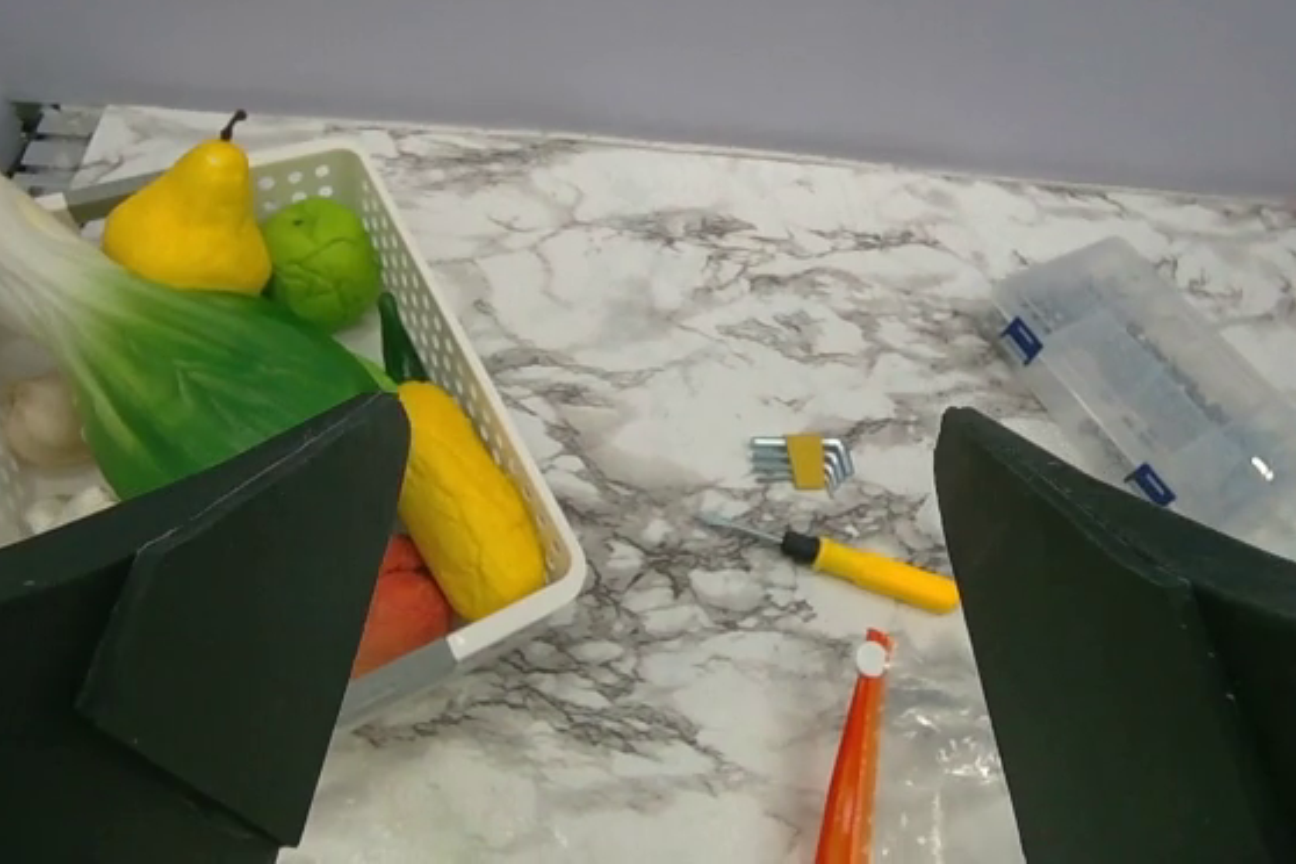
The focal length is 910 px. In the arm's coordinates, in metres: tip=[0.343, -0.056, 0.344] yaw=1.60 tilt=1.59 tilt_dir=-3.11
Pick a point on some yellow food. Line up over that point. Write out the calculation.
Yellow food: at (465, 514)
Spot straight below the gripper: (532, 846)
Gap right in the image ≈ -0.046 m
Gap up in the image ≈ 0.109 m
Image right, in the arm's axes = (cos(yaw), sin(yaw)) = (cos(1.60), sin(1.60)) = (-0.029, 1.000)
Image up, in the arm's axes = (-sin(yaw), cos(yaw)) = (-1.000, -0.029)
Move = gap right × image right + gap up × image up = -0.046 × (-0.029, 1.000) + 0.109 × (-1.000, -0.029) = (-0.108, -0.049) m
New position = tip + move = (0.343, -0.056) + (-0.108, -0.049) = (0.235, -0.105) m
Distance to move = √((-0.108)² + (-0.049)²) = 0.119 m
Lined up to begin with (within 0.02 m)? 0.119 ≥ 0.02, so no
